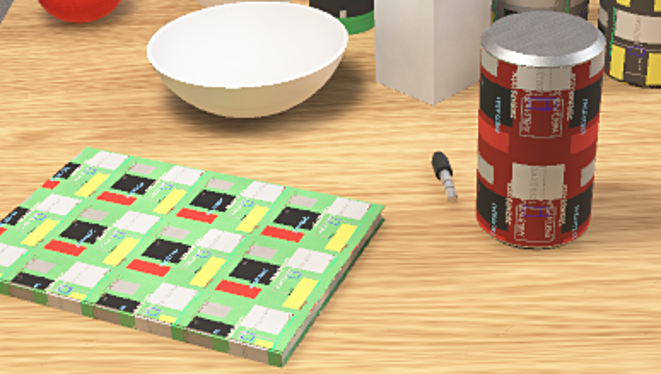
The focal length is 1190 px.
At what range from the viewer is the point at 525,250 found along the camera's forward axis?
686mm

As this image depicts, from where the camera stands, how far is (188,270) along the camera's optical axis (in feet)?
2.18

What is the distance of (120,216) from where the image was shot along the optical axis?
2.343 ft

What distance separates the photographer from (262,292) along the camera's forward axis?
644 mm

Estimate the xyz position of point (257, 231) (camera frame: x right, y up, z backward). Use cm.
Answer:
(-4.3, -2.6, -69.5)

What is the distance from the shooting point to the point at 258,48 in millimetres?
897

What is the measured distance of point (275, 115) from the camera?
83.6 centimetres

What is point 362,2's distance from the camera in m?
0.93

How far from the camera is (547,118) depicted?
2.088 feet

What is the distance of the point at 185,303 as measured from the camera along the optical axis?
25.14 inches
